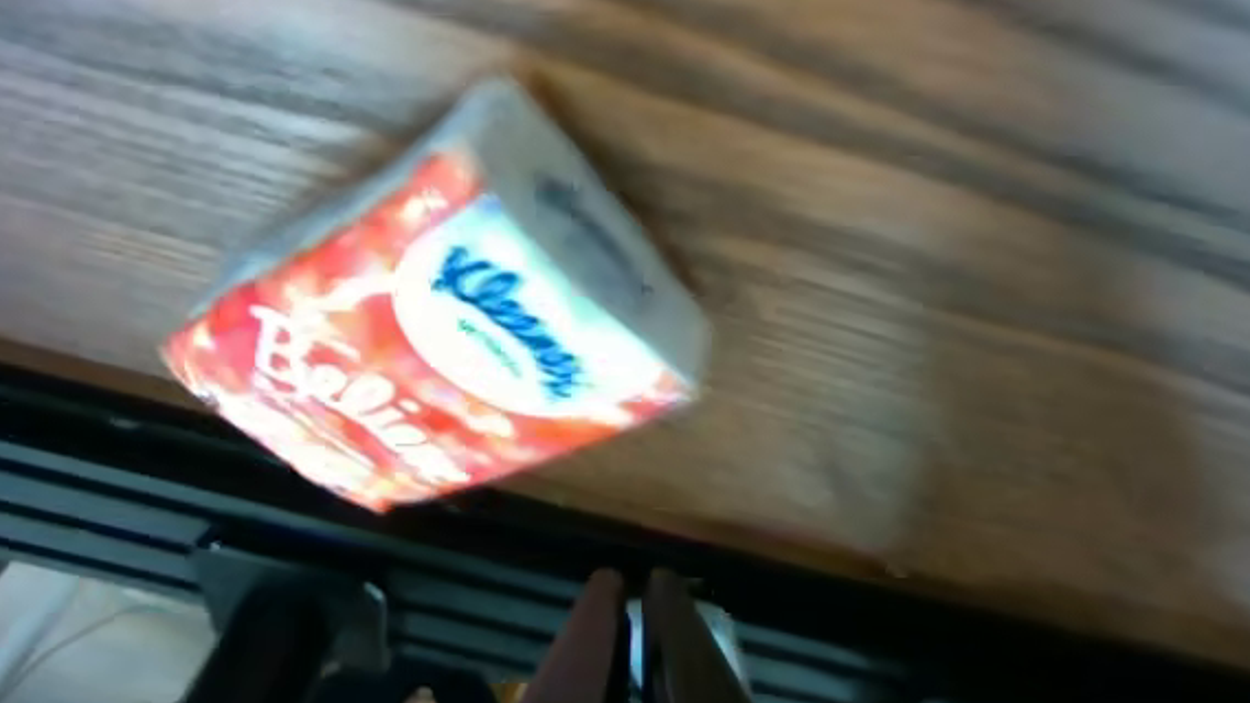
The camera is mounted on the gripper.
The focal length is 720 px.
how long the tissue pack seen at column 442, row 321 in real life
about 0.069 m

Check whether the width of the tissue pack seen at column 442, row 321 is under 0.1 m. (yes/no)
yes

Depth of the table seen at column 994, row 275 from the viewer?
about 0.117 m

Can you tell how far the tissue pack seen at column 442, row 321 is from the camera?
about 0.093 m

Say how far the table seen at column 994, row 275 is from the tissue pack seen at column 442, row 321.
about 0.088 m

